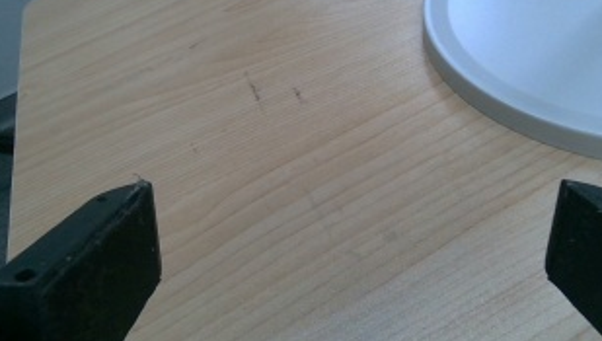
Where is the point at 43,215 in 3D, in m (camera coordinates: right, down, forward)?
(-0.137, 0.024, 0.225)

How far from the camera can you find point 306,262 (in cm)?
17.3

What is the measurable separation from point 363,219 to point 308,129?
61mm

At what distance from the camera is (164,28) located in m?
0.317

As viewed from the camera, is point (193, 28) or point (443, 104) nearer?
point (443, 104)

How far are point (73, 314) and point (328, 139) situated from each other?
0.158 meters

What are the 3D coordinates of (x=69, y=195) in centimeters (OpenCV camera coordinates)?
(-12.6, 1.4, 23.0)

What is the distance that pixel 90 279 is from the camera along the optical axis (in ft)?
0.231

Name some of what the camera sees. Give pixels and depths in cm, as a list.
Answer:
- white stand (577,86): 18.1 cm

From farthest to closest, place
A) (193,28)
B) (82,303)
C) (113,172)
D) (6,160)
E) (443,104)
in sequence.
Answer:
(6,160), (193,28), (113,172), (443,104), (82,303)

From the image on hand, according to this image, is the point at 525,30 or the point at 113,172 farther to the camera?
the point at 113,172

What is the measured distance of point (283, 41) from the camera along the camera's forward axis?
0.271 m

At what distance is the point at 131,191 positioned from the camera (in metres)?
0.088

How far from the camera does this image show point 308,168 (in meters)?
0.203

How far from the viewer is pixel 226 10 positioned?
31.2 cm

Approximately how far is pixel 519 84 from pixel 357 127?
0.076 meters

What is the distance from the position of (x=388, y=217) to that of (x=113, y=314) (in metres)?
0.122

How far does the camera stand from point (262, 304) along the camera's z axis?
166 millimetres
